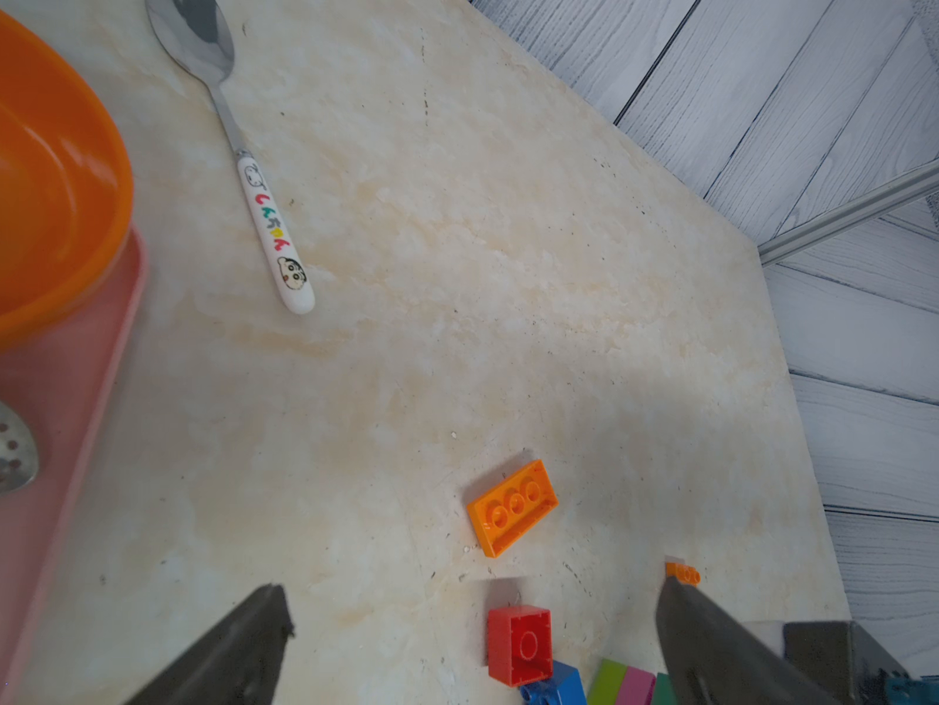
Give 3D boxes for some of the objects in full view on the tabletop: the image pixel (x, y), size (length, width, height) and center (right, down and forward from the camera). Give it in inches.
- red toy brick: [519, 640]; [1.4, 1.3, 0.9]; [1.0, 6.0, 8.5] in

